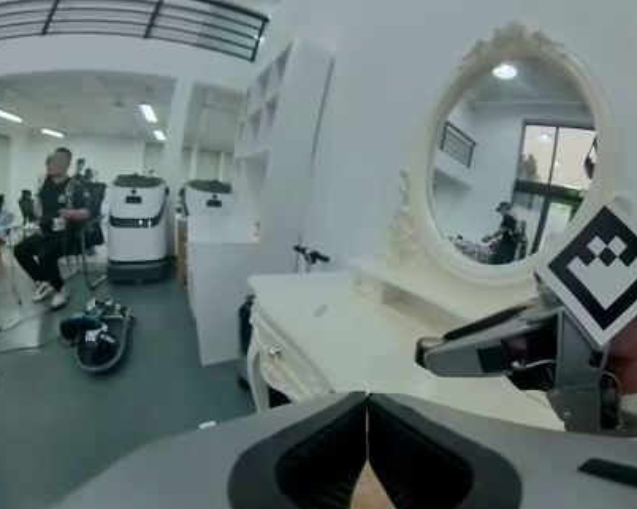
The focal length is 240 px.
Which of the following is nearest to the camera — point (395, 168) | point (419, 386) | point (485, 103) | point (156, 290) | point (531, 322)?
point (531, 322)

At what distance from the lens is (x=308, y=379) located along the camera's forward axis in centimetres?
45.8

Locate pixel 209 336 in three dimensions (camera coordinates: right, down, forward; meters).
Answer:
(-0.653, 0.473, 1.347)

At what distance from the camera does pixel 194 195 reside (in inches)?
100.80

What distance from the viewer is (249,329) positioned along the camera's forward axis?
1032mm

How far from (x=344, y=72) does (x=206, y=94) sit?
10.172ft

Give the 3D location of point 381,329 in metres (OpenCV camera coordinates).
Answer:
(0.145, 0.177, 0.534)

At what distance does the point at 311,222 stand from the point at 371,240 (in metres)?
0.522

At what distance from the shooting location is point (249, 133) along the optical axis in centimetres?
174.6

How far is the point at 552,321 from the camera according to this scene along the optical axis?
0.336 feet

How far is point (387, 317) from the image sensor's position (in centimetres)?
59.4

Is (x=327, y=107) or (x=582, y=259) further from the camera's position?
(x=327, y=107)

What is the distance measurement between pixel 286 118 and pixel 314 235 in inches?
25.91

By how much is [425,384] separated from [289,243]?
3.867 feet

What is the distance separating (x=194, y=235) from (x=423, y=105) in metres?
1.279

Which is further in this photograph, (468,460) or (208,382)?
(208,382)

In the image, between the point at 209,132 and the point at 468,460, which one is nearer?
the point at 468,460

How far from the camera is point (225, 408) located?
3.528 ft

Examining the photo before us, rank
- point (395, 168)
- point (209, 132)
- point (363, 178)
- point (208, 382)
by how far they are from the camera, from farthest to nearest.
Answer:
point (209, 132) > point (208, 382) > point (363, 178) > point (395, 168)

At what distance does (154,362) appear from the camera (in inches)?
52.00

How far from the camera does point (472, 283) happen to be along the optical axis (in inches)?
20.48

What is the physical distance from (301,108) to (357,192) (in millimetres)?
659

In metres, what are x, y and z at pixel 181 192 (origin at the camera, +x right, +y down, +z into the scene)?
(-1.661, -0.748, 2.769)
